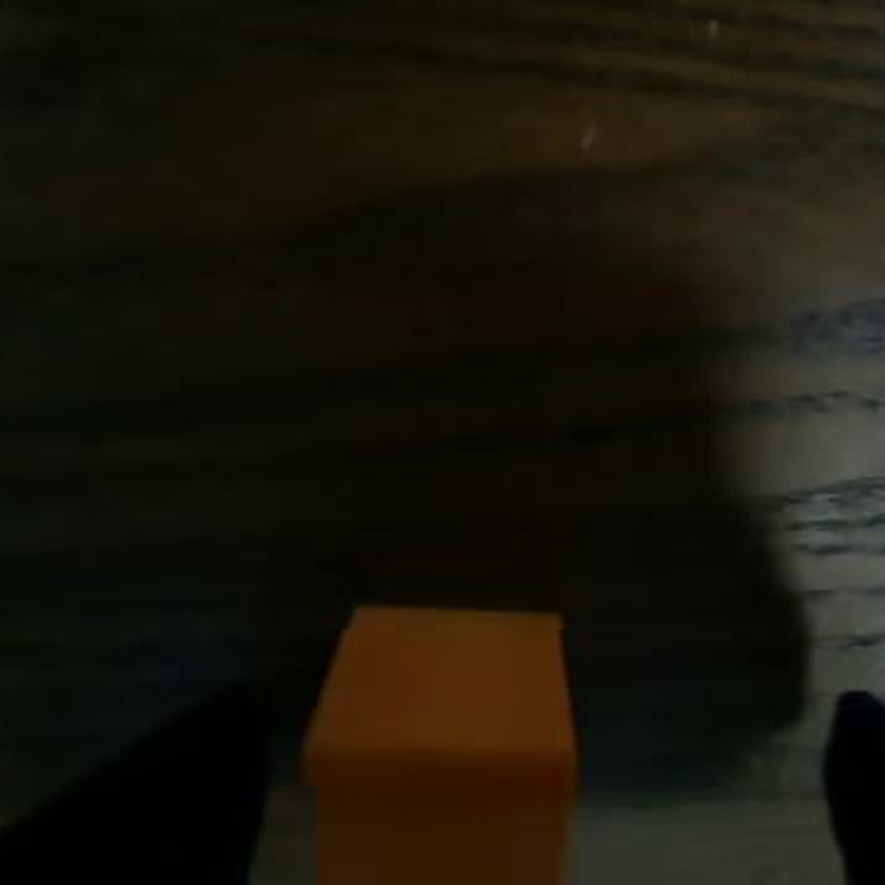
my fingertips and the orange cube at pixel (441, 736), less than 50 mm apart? Yes.
